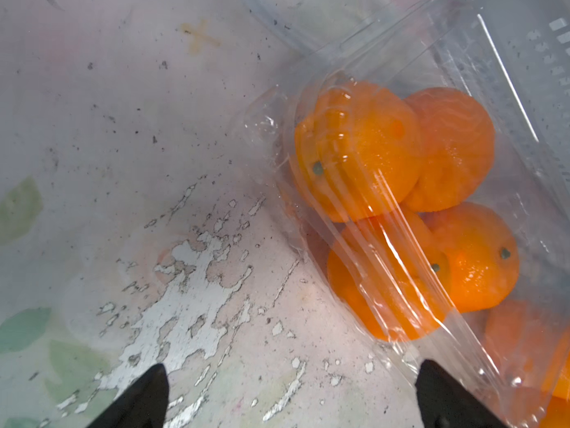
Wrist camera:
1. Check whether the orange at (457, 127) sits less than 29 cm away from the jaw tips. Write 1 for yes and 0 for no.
1
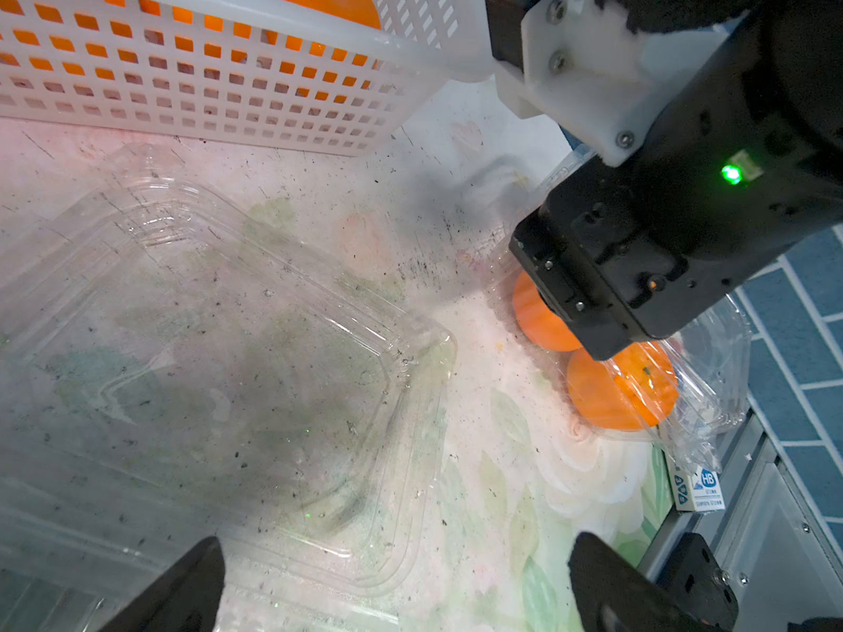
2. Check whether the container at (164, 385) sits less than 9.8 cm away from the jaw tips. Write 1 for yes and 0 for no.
0
